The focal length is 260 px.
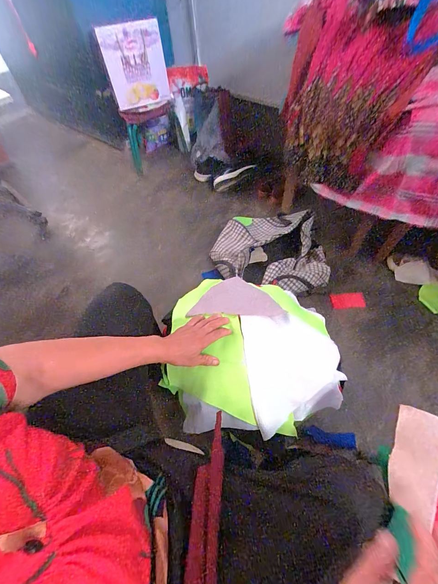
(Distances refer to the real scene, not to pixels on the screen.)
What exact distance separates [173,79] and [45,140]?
73.8 cm

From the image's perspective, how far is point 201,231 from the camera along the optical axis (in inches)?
61.08

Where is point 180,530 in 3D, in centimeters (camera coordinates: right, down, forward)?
(-4.8, 30.2, 32.9)

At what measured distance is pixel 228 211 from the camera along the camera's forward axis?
1482 millimetres

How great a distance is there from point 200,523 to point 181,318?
39.5 centimetres

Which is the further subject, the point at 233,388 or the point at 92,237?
the point at 92,237

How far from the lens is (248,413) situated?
1.710 feet

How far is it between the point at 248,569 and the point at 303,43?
3.986 ft

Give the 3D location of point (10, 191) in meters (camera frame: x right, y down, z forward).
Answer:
(-1.022, -0.491, 1.309)

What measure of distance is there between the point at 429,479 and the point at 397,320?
29.15 inches

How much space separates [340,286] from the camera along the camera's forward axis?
1037mm

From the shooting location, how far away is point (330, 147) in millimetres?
911

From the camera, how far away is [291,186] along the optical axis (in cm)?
114.9

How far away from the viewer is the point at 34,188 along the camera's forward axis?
1357 millimetres

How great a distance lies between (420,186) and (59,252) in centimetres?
143.0

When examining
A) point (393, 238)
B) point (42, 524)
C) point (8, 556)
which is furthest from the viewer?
point (393, 238)

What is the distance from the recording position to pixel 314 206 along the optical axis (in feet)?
3.531

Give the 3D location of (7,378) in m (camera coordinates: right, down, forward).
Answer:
(-0.249, 0.103, 0.311)

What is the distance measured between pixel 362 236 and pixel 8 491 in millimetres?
1143

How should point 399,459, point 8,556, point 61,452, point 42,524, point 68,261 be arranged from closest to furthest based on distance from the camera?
point 8,556
point 42,524
point 61,452
point 399,459
point 68,261

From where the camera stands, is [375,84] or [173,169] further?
[173,169]

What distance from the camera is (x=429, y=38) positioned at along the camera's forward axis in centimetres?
65.0

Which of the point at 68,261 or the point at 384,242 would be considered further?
the point at 68,261
